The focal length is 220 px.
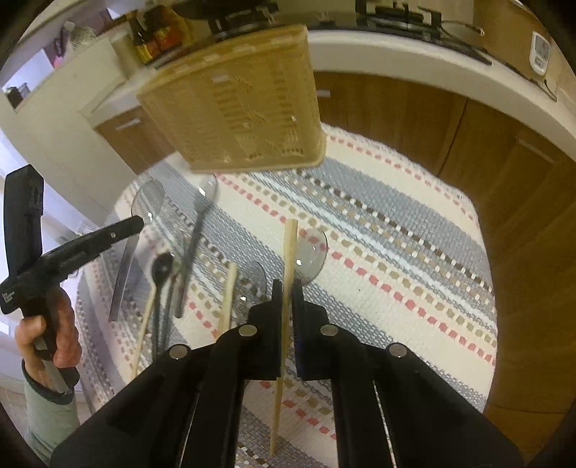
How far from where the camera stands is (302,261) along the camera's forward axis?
0.20m

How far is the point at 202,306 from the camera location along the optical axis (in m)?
0.20

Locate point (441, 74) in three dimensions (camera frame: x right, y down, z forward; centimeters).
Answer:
(21.3, -22.0, 18.7)

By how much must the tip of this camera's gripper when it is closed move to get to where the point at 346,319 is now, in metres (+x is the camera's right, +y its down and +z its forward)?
(0.047, 0.033, 0.035)

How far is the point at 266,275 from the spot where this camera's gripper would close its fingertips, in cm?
7.1

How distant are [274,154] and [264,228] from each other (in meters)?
0.08

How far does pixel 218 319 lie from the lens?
7.37 inches

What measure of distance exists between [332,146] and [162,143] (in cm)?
51.3

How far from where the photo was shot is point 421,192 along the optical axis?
0.642 ft

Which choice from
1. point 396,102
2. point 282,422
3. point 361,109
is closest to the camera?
point 282,422

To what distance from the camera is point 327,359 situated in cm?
7.0

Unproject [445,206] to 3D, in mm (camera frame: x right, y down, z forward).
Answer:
(163, -28, 183)

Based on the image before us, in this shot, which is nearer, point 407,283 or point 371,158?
point 407,283

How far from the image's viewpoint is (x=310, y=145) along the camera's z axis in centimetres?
21.6

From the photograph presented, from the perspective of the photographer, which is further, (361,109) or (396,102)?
(361,109)

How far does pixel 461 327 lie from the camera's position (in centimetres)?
13.3

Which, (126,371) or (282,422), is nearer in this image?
(282,422)

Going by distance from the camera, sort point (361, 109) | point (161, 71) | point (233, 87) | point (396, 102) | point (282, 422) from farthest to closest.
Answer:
point (361, 109), point (396, 102), point (161, 71), point (233, 87), point (282, 422)

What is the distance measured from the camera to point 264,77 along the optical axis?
146mm

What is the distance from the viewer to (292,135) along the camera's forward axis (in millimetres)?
204

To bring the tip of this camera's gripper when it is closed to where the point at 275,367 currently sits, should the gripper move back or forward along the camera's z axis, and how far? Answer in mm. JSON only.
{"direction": "back", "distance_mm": 61}

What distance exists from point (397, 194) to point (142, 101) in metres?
0.29

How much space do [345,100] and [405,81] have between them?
0.11 metres

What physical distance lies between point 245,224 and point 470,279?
23.1 cm

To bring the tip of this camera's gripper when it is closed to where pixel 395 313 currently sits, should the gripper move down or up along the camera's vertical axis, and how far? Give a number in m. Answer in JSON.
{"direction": "down", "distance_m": 0.028}

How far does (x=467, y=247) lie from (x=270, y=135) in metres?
0.23

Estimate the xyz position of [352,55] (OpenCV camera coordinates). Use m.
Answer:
(0.089, -0.242, 0.218)
